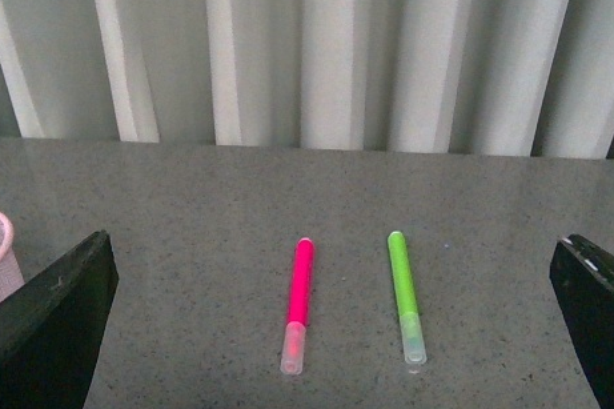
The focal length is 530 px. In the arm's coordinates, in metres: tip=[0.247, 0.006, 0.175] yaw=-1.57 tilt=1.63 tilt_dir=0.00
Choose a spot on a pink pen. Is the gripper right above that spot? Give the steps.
Pink pen: at (300, 287)
Spot straight below the gripper: below the image
Gap right in the image ≈ -0.001 m
Gap up in the image ≈ 0.251 m
Image right, in the arm's axes = (cos(yaw), sin(yaw)) = (cos(-1.57), sin(-1.57)) = (0.001, -1.000)
Image up, in the arm's axes = (-sin(yaw), cos(yaw)) = (1.000, 0.001)
Move = gap right × image right + gap up × image up = -0.001 × (0.001, -1.000) + 0.251 × (1.000, 0.001) = (0.251, 0.001) m
Target = tip + move = (0.247, 0.006) + (0.251, 0.001) = (0.498, 0.007) m
Distance to move = √(0.251² + 0.001²) = 0.251 m
Lined up (within 0.02 m)? 0.251 ≥ 0.02, so no
